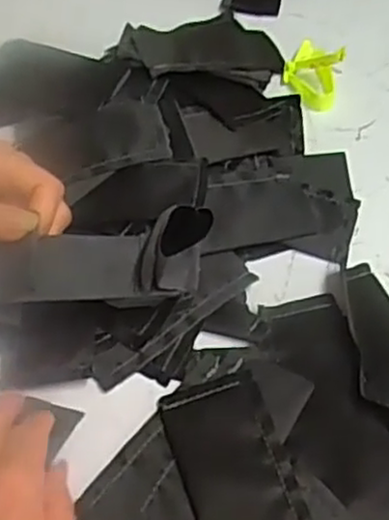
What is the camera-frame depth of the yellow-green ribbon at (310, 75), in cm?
54.4
